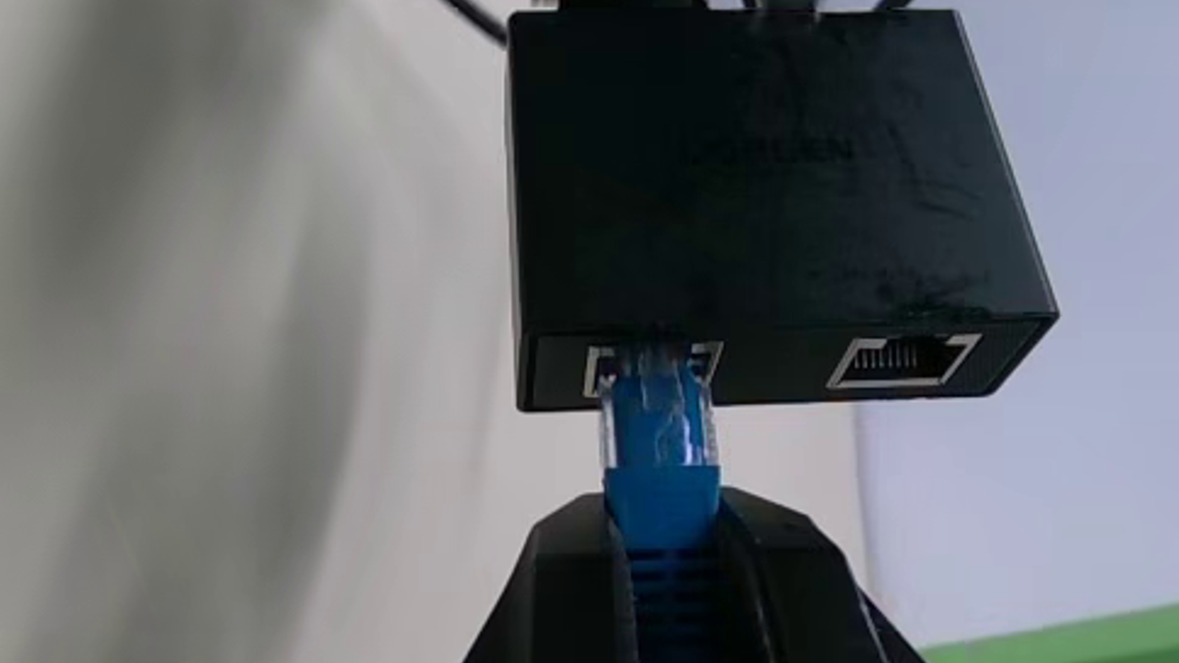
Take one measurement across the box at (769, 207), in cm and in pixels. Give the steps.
Physical size ~ 6.0 cm
Opposite edges: (514, 214), (1021, 201)
Size in the image = sqrt((1021 - 514)**2 + (214 - 201)**2) = 507 px
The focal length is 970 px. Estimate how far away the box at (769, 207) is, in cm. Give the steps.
Distance = focal length * physical size / size in the image = 970 * 6.0 / 507 = 11.5 cm
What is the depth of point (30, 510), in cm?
14.8
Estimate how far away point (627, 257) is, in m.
0.106
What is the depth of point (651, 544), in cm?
9.2
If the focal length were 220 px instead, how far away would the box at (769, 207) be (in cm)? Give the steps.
Distance = focal length * physical size / size in the image = 220 * 6.0 / 507 = 2.6 cm
